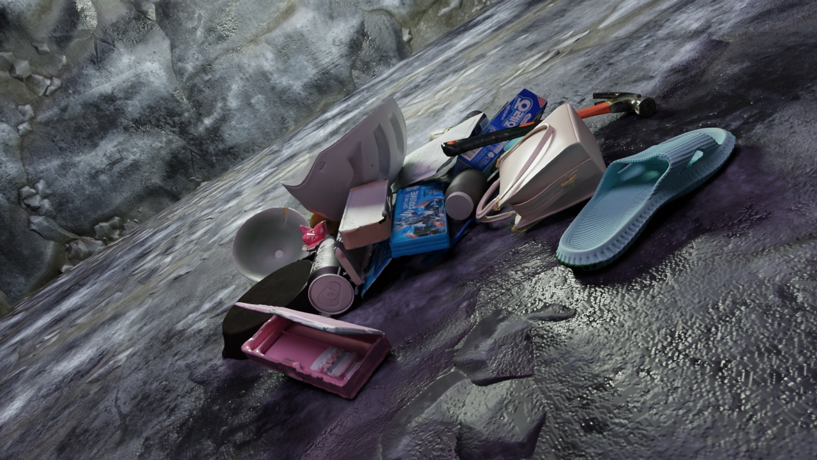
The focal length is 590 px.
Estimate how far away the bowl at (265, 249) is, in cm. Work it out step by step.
Opposite edges: (232, 260), (307, 221)
Real span: about 17.7 cm
Span in the image = sqrt((307 - 232)^2 + (260 - 221)^2) = 85 px
Distance = focal length * real span / span in the image = 590 * 17.7 / 85 = 122.9 cm
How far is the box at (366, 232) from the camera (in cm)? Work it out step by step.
Opposite edges: (387, 180), (356, 285)
Real span: about 17.8 cm
Span in the image = sqrt((387 - 356)^2 + (285 - 180)^2) = 109 px
Distance = focal length * real span / span in the image = 590 * 17.8 / 109 = 96.3 cm
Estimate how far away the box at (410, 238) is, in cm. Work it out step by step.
Opposite edges: (407, 187), (362, 296)
Real span: about 19.6 cm
Span in the image = sqrt((407 - 362)^2 + (296 - 187)^2) = 118 px
Distance = focal length * real span / span in the image = 590 * 19.6 / 118 = 98.0 cm
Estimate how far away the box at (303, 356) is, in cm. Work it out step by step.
Opposite edges: (235, 306), (390, 344)
Real span: about 21.2 cm
Span in the image = sqrt((390 - 235)^2 + (344 - 306)^2) = 160 px
Distance = focal length * real span / span in the image = 590 * 21.2 / 160 = 78.2 cm
